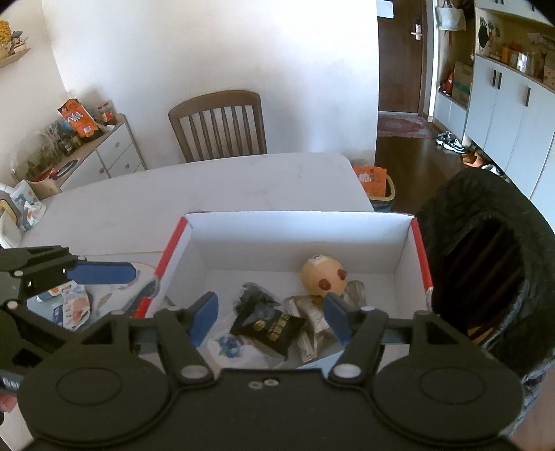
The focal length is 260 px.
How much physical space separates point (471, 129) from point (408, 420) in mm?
2570

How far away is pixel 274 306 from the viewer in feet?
1.001

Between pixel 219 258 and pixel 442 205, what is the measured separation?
1.764 feet

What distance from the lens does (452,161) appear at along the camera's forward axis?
181.1 cm

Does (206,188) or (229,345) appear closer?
(229,345)

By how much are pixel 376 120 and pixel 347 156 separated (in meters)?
0.258

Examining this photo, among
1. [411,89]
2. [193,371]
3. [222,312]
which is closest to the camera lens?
[193,371]

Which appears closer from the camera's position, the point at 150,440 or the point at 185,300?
the point at 150,440

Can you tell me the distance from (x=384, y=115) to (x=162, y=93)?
2.369 meters

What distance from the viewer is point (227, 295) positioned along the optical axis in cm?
34.8

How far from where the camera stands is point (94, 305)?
36.2 cm

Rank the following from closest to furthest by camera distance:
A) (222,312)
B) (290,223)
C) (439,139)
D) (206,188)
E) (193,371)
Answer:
(193,371)
(290,223)
(222,312)
(206,188)
(439,139)

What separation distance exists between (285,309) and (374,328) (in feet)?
0.810

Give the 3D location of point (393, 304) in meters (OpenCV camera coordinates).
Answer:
(0.157, 0.087, 0.301)

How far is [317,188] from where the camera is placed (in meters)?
0.487

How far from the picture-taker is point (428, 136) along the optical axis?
210.6cm

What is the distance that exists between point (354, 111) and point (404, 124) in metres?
1.659

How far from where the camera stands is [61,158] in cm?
92.0

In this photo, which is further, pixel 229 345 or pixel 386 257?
pixel 386 257

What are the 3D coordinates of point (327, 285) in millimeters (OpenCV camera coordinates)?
(57, 50, 262)

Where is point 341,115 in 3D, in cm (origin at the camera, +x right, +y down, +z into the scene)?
(33.3, -59.0, 112.2)

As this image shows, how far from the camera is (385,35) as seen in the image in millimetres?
1850

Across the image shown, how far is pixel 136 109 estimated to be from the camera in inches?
42.96
